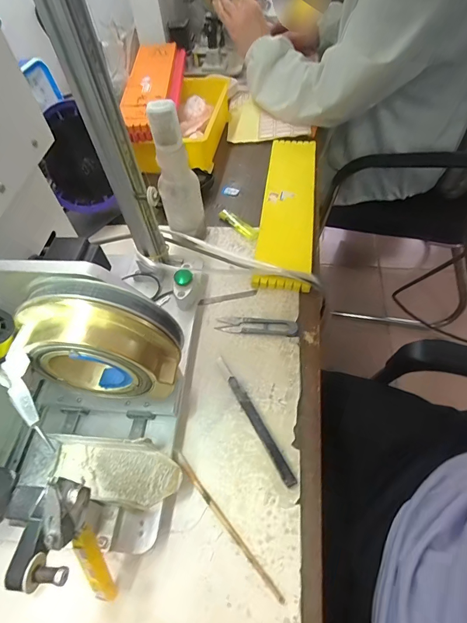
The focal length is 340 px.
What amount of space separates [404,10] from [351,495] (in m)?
0.802

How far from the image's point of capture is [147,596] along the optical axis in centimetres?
28.9

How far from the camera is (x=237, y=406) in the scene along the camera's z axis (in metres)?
0.379

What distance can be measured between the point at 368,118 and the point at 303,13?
0.232m

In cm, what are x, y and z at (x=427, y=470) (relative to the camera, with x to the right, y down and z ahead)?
(22.4, 18.4, 39.7)

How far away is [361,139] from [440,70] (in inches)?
6.46

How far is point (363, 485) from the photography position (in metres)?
0.404

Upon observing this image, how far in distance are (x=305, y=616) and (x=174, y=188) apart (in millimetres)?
468

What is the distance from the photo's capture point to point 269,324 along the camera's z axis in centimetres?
43.4

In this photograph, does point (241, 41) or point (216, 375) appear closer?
point (216, 375)

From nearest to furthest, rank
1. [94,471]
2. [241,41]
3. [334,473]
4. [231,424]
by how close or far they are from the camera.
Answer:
[94,471] → [231,424] → [334,473] → [241,41]

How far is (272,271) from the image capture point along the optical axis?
0.462 m

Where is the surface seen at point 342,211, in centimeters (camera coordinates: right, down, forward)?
(28.6, -26.0, 89.9)

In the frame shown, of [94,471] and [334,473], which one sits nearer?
[94,471]

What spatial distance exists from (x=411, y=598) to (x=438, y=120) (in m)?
0.885

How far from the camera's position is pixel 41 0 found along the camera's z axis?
23.2 cm

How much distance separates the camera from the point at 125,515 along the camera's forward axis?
0.999 feet

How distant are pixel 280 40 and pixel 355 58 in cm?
17.9

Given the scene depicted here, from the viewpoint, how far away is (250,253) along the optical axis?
1.672ft

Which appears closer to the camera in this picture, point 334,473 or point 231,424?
point 231,424

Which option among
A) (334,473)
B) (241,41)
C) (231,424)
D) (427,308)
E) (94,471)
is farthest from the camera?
(427,308)

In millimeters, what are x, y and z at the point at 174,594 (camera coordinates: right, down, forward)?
(-50, 238, 289)

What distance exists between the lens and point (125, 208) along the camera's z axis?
37.7cm
